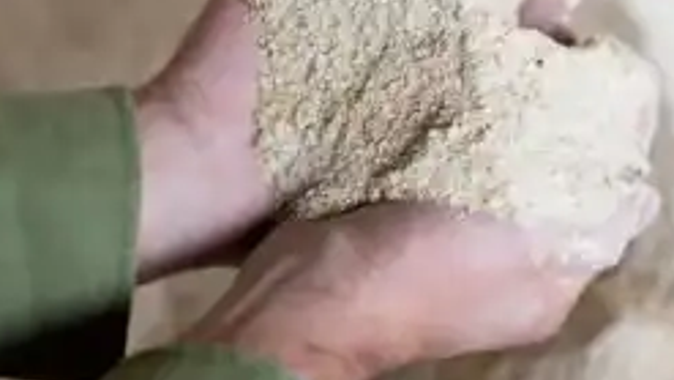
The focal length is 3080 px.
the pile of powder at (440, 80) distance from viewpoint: 1.128 m
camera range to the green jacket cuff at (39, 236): 1.088 m
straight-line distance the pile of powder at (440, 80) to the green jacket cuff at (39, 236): 0.158 m
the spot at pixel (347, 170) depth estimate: 1.133 m
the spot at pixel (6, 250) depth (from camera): 1.085 m
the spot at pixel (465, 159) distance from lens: 1.107 m
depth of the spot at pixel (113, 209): 1.103 m
